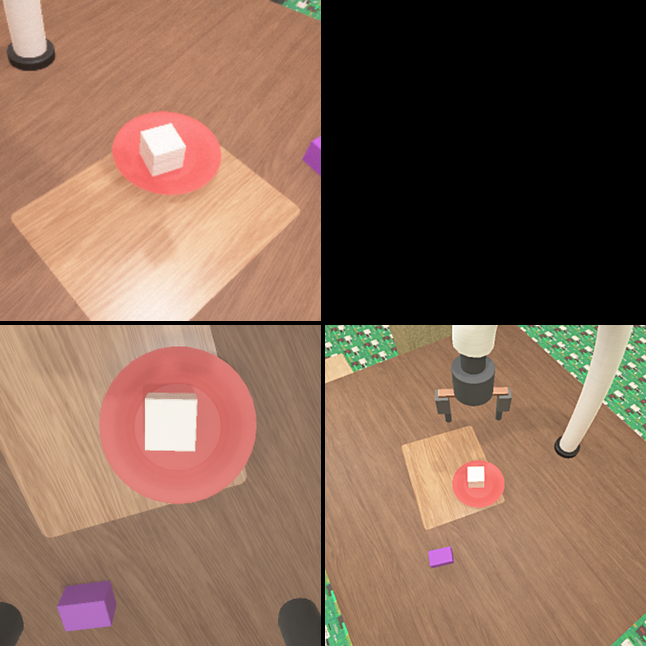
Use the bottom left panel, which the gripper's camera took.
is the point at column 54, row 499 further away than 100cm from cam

No

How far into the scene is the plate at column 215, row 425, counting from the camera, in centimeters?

I'd estimate 44.3cm.

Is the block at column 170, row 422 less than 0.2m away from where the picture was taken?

No

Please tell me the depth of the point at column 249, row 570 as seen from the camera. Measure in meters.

Estimated at 0.511m.

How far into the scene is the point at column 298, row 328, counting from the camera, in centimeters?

I'd estimate 41.0cm.

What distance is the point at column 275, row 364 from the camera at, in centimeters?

Maybe 42.3cm.

